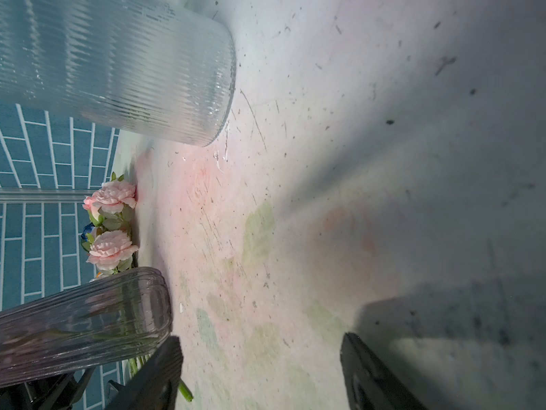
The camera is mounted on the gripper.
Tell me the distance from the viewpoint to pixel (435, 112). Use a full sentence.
From where the picture was taken, pixel (435, 112) is about 0.082 m away.
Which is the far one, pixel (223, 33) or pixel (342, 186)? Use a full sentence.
Looking at pixel (223, 33) and pixel (342, 186), the one further back is pixel (223, 33).
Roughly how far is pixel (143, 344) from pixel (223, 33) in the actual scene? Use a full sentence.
The segment joining pixel (143, 344) and pixel (223, 33) has a length of 0.317 m.
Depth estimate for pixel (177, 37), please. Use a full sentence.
From the lens, pixel (177, 37) is about 0.145 m away.
